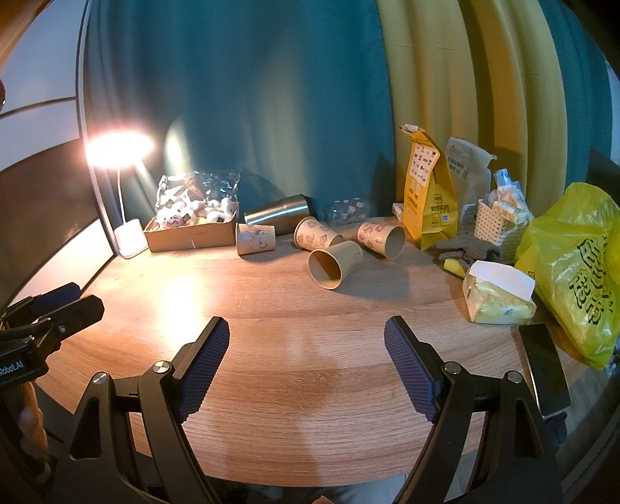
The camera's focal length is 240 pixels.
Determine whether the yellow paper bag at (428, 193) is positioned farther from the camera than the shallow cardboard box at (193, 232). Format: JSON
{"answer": false}

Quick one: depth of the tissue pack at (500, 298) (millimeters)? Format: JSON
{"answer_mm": 263}

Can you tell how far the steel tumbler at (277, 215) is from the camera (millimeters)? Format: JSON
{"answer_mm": 554}

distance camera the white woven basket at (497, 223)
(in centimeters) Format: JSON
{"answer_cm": 35.0}

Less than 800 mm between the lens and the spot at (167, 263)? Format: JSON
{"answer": true}

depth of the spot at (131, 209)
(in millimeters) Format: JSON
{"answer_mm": 566}

